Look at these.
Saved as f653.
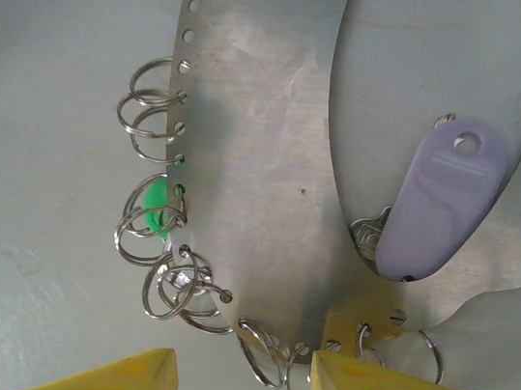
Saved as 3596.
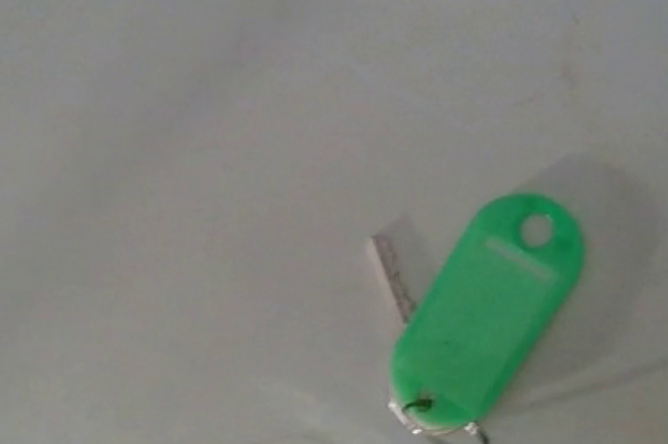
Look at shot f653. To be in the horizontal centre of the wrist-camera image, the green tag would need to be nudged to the right.
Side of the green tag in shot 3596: right.
